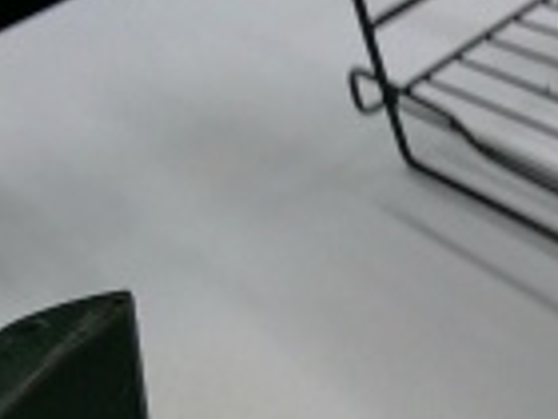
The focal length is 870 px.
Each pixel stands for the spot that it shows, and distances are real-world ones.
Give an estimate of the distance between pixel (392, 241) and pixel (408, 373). Roughly 67 millimeters.
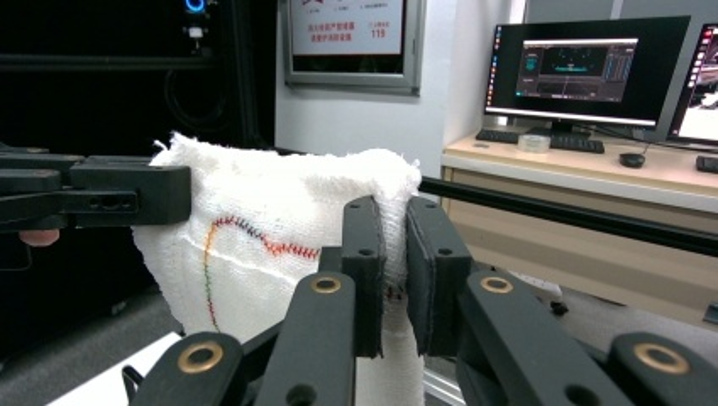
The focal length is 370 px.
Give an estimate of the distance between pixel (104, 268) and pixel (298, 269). Roughly 1692 millimeters.
